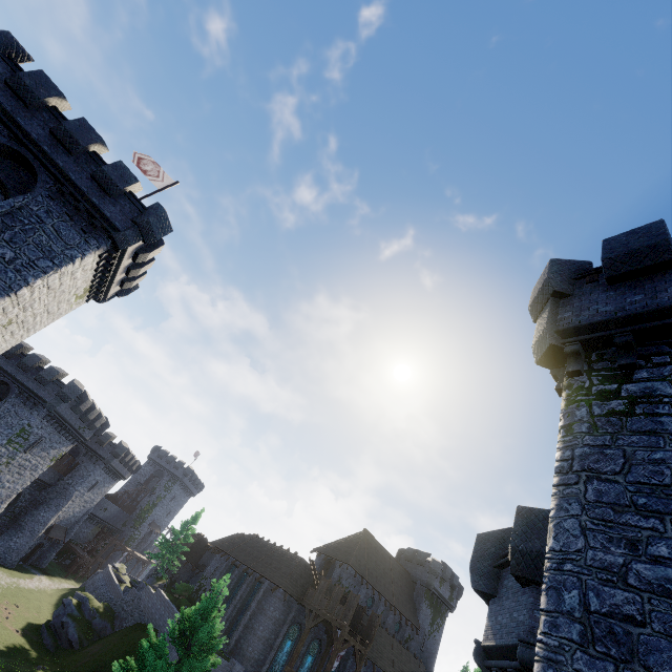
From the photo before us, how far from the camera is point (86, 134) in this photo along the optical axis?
17469mm

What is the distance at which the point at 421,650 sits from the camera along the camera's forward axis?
43406 millimetres

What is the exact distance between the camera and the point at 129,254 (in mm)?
20141

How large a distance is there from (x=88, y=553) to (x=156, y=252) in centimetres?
6434

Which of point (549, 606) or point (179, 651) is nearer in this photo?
point (549, 606)

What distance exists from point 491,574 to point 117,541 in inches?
2897

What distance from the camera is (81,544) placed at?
55281 millimetres

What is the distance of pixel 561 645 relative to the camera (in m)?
4.73

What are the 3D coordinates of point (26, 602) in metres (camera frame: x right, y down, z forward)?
(-33.22, 28.59, 36.09)

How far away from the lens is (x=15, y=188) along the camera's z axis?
1675cm

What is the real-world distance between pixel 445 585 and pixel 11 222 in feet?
199

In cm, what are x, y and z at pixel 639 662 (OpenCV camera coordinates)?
(378, 405, 418)

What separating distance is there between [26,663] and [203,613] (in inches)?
963

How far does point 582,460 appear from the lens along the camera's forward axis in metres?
6.46

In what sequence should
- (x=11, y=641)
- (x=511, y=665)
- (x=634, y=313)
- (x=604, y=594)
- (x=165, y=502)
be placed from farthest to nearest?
(x=165, y=502) > (x=11, y=641) > (x=511, y=665) > (x=634, y=313) > (x=604, y=594)

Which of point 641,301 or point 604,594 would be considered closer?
point 604,594

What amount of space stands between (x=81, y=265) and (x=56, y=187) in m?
3.89

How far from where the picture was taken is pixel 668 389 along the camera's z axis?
6.49 metres

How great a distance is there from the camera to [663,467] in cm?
557

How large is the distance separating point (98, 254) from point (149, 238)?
8.81ft

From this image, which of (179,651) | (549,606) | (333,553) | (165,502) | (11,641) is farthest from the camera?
(165,502)

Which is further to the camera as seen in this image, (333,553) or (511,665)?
(333,553)

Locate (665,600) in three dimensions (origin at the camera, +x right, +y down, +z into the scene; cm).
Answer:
(435, 349, 444)
